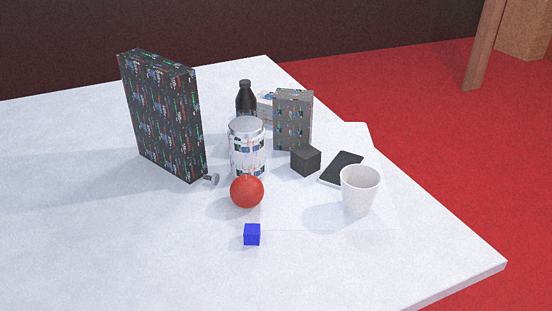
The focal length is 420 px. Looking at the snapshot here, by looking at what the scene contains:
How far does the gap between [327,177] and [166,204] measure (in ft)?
1.24

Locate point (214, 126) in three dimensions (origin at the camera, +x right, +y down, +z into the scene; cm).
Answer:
(-17.8, -8.4, 121.4)

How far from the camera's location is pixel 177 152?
963 mm

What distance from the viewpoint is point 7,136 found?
117.7 cm

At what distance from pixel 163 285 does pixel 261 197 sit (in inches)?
10.55

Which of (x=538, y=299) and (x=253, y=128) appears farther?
(x=538, y=299)

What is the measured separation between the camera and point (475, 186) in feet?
7.01

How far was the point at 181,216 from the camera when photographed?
0.91 m

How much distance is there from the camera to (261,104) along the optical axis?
3.933 feet

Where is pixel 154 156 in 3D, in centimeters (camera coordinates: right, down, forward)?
(-30.5, 0.2, 104.9)

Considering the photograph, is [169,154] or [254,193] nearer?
[254,193]

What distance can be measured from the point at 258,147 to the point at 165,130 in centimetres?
21.5

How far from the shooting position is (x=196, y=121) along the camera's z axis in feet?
3.06

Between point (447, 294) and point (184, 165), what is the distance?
0.61 metres

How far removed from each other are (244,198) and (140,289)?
0.27m

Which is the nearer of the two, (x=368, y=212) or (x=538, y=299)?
(x=368, y=212)

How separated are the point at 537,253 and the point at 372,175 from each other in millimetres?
1306

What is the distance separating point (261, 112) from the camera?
121.4 centimetres

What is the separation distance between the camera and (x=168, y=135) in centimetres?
95.4

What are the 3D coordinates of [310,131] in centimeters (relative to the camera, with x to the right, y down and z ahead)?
(8.9, -6.3, 107.9)

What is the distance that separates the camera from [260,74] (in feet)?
4.97
